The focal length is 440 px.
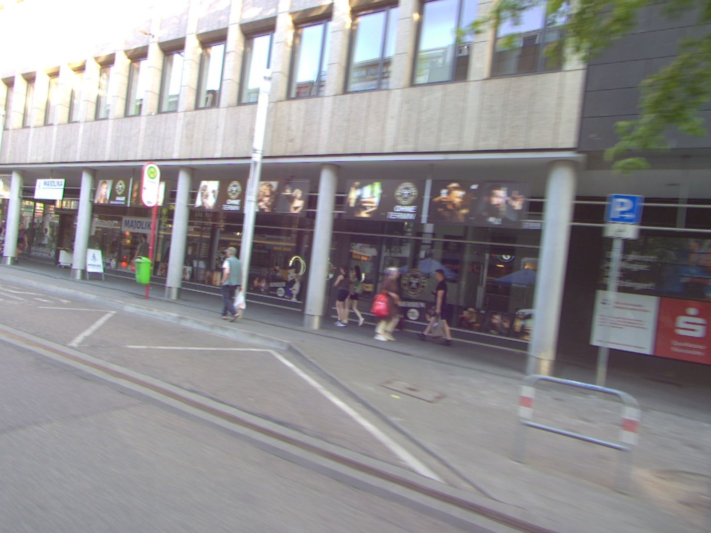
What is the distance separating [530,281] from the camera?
15.3 meters

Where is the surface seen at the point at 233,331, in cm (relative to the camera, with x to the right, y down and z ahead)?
(-245, 125, 867)

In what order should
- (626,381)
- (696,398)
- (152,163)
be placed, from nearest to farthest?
(696,398)
(626,381)
(152,163)

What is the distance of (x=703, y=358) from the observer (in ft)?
30.5

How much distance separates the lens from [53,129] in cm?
1606

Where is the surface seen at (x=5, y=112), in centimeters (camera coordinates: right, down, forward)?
(-1506, -636, 1875)

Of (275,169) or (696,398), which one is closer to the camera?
(696,398)

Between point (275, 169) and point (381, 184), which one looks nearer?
point (381, 184)

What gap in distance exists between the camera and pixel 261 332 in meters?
8.98

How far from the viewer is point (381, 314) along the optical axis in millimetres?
9909

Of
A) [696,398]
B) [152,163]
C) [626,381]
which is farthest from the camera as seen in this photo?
[152,163]

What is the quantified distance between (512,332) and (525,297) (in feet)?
14.6

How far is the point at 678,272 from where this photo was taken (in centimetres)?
961

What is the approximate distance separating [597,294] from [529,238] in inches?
207

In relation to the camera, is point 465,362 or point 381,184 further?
point 381,184

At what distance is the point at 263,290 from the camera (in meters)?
15.3

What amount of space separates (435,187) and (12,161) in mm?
17645

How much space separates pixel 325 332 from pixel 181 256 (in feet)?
18.1

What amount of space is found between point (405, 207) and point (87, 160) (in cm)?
1180

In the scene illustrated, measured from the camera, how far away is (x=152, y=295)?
13.7 meters

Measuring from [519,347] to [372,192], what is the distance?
5.39 meters

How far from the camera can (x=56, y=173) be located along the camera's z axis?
56.7ft

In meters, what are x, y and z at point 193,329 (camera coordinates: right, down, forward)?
(-3.39, 1.28, 9.06)
